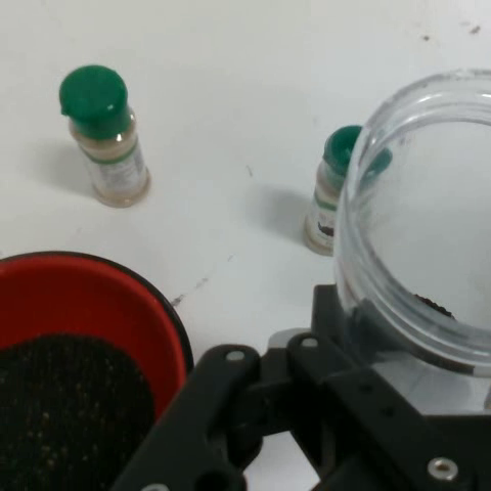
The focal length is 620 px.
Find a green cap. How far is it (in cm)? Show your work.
Location: (94, 91)
Edges: (90, 65), (98, 138)
Size in the image = √((98 − 90)² + (138 − 65)²) = 73 px
Physical size ≈ 4.1 cm
Distance from the camera = focal length × physical size / size in the image = 620 × 4.1 / 73 = 34.8 cm
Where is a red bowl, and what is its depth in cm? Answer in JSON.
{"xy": [53, 292], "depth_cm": 35.8}
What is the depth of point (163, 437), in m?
0.110
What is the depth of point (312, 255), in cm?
43.4
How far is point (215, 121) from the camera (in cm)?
47.0
